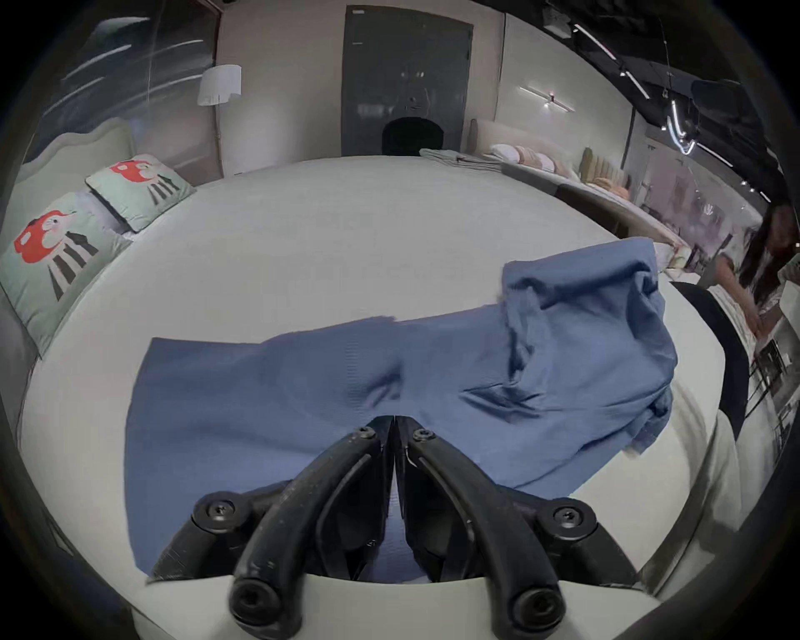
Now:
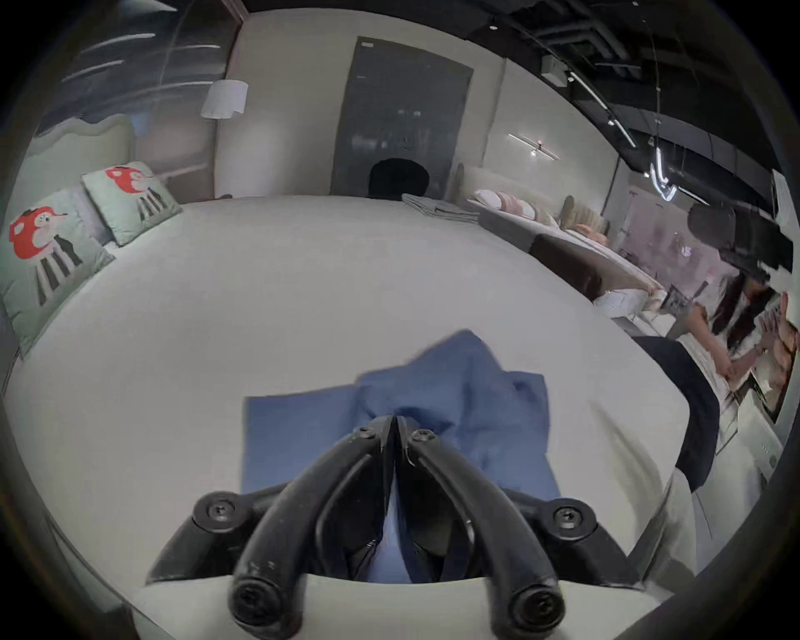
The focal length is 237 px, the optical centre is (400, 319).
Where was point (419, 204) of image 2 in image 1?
[440, 156]
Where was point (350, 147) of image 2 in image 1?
[357, 114]
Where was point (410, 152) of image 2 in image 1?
[420, 111]
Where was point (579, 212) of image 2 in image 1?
[599, 165]
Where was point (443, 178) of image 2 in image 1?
[457, 135]
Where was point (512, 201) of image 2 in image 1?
[530, 154]
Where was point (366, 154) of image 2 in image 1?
[375, 119]
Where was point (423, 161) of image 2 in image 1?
[435, 118]
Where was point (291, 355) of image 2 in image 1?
[341, 278]
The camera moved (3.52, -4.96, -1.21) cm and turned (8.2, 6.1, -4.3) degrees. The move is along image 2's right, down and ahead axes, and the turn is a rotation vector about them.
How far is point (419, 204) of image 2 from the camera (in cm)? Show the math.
In image 1: (440, 156)
Lens distortion: too large to triangulate
Estimated depth ≈ 103.8 cm
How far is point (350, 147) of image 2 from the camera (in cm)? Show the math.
In image 1: (357, 114)
Lens distortion: too large to triangulate
Estimated depth ≈ 213.6 cm
